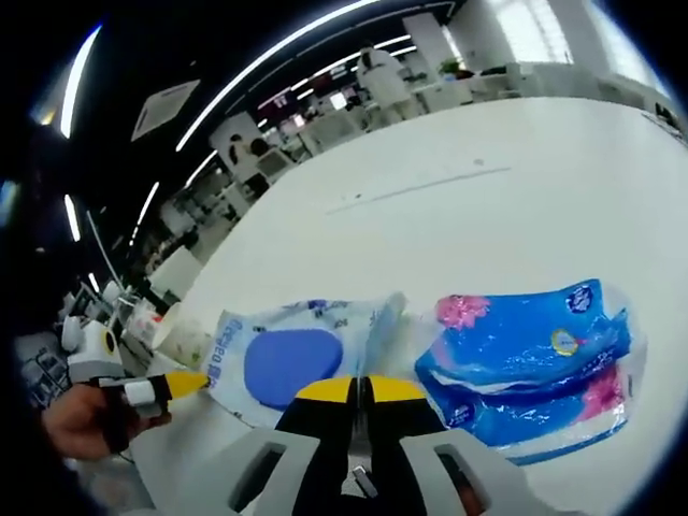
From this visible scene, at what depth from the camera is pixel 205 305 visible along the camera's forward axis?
371mm

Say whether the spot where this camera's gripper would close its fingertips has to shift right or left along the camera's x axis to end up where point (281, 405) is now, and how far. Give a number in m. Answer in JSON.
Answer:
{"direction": "left", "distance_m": 0.067}

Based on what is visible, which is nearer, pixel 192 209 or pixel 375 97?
pixel 375 97

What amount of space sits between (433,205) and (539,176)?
154mm

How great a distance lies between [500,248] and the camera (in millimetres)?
166

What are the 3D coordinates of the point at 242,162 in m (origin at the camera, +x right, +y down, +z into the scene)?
(-1.511, -1.422, 2.563)

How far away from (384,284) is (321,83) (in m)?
3.33

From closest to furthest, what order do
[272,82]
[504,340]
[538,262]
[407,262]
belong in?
[504,340], [538,262], [407,262], [272,82]

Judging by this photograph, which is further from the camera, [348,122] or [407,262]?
[348,122]

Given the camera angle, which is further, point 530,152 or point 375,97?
point 375,97

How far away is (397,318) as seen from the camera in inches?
6.43

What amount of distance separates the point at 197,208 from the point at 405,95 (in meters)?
4.51

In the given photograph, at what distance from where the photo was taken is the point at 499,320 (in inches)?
4.73

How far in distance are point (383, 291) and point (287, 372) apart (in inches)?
4.21

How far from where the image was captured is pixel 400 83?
1790mm

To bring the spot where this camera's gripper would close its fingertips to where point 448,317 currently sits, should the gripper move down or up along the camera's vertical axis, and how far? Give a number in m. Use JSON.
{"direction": "up", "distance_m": 0.023}

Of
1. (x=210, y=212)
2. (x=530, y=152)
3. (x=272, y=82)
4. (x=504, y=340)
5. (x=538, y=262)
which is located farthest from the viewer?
(x=210, y=212)

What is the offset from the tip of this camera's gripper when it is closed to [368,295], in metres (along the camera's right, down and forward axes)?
(0.001, -0.031, 0.076)

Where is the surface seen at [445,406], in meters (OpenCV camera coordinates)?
(0.049, 0.075, 0.099)

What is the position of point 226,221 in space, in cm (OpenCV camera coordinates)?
(-255.8, -92.5, 396.3)

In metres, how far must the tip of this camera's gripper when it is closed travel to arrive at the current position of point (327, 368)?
0.04

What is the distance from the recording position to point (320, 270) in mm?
265

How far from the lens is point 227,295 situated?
0.35 meters

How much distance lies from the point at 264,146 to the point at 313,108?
1.14 m

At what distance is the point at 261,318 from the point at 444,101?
3.04 m

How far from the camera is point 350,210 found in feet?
1.14

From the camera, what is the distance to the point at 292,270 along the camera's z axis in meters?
0.30
